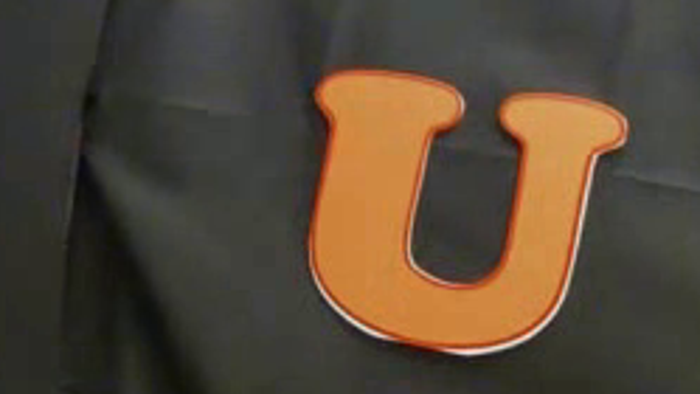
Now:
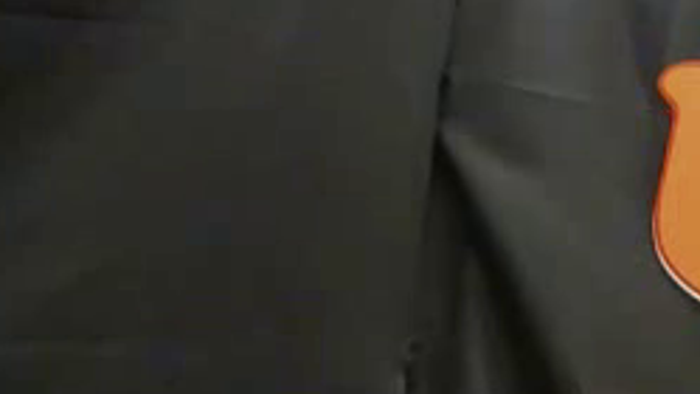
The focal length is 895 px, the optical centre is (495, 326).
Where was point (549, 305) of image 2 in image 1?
[199, 336]
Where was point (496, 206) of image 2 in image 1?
[141, 231]
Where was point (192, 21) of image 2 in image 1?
out of view
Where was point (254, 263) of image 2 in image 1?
out of view
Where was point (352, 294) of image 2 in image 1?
out of view
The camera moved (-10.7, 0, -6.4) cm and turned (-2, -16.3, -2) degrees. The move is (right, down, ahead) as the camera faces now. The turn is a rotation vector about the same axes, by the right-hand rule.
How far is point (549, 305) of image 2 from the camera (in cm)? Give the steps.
Same point in image 1: (199, 336)
Lens distortion: too large to triangulate
Estimated depth: about 103.7 cm
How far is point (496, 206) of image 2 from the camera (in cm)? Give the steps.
Same point in image 1: (141, 231)
Lens distortion: too large to triangulate
Estimated depth: about 104.9 cm
